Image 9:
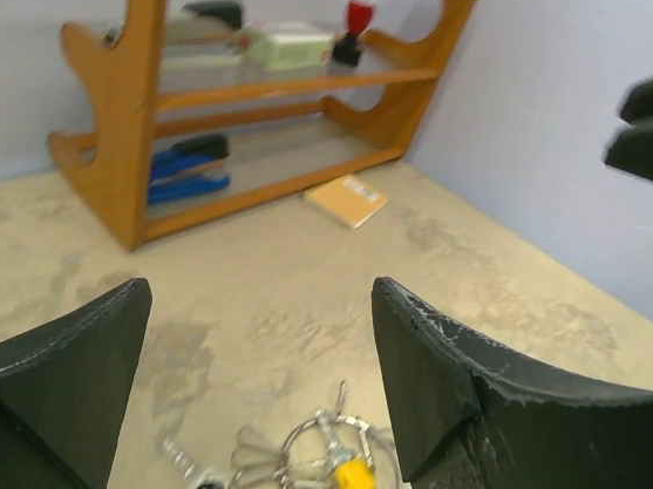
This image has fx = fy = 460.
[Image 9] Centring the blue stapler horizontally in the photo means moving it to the right.
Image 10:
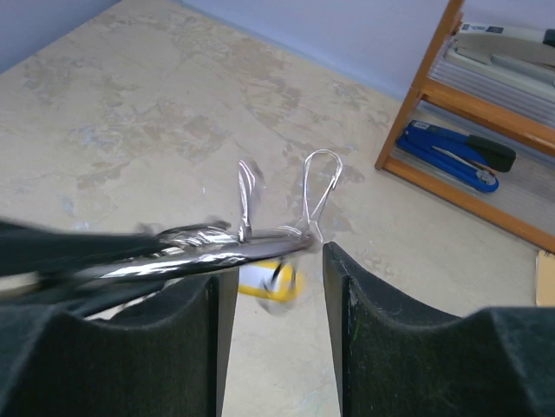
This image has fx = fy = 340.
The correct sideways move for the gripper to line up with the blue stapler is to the right.
